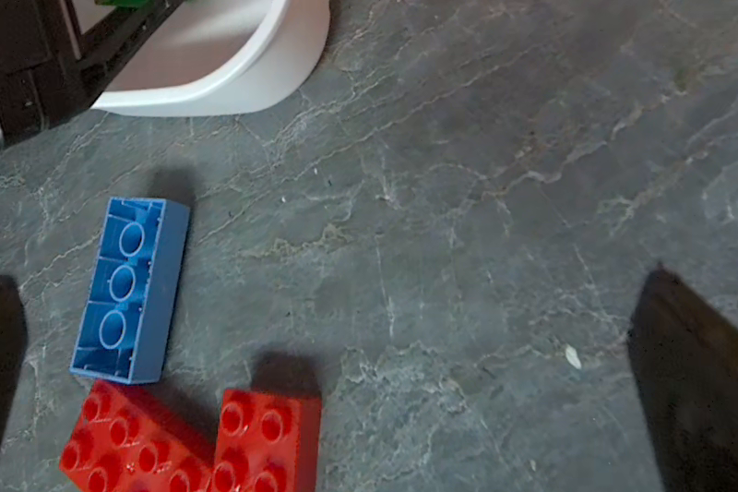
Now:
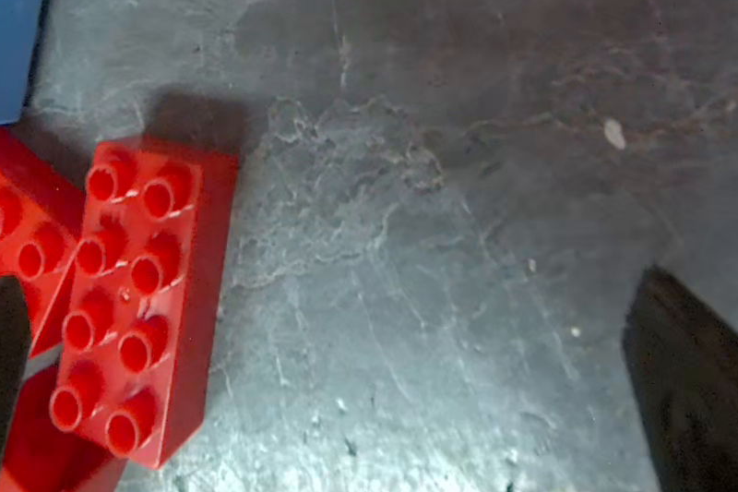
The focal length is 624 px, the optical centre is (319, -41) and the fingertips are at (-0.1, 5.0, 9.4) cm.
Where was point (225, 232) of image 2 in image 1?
[315, 461]
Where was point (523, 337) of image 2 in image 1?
out of view
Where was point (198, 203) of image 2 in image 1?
[298, 431]
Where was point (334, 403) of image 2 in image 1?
out of view
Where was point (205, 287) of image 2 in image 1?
out of view
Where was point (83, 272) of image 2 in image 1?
out of view
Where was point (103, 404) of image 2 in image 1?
out of view
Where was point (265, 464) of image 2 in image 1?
out of view
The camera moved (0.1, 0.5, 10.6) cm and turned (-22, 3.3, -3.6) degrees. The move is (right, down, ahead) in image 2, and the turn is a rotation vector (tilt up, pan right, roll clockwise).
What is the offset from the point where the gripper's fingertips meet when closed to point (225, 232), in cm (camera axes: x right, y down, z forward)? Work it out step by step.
Match in image 1: (315, 461)
Lens distortion: small, but non-square pixels can throw off triangulation
Depth ≈ 16.2 cm
Right of the camera ≈ -2.4 cm
Down from the camera ≈ 6.6 cm
From the fingertips = (right, down, depth) - fingertips = (-2.4, 6.6, 16.2) - (-0.1, 5.0, 9.4) = (-2.3, 1.6, 6.8) cm
Between the fingers? no
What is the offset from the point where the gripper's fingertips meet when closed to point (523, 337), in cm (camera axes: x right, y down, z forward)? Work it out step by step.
Match in image 1: out of view, so can't triangulate
Depth ≈ 13.6 cm
Right of the camera ≈ 4.5 cm
Down from the camera ≈ 7.7 cm
From the fingertips = (right, down, depth) - fingertips = (4.5, 7.7, 13.6) - (-0.1, 5.0, 9.4) = (4.6, 2.7, 4.2) cm
Between the fingers? no
